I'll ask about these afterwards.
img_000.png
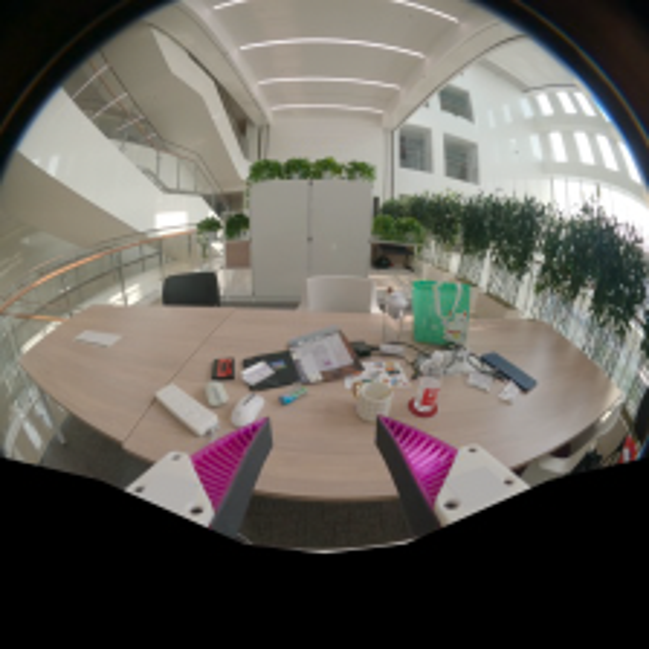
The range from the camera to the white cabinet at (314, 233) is 302 cm.
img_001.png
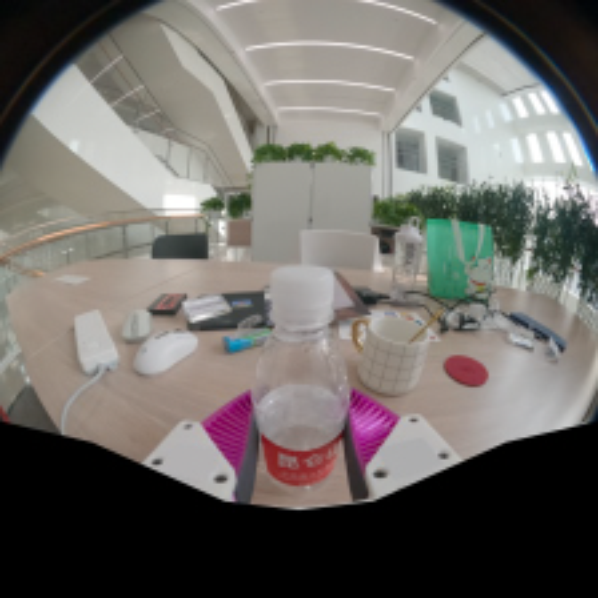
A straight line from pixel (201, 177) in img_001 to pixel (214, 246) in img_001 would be 240 cm long.
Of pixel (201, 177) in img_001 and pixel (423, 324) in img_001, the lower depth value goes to pixel (423, 324) in img_001.
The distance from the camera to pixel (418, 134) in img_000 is 553 cm.
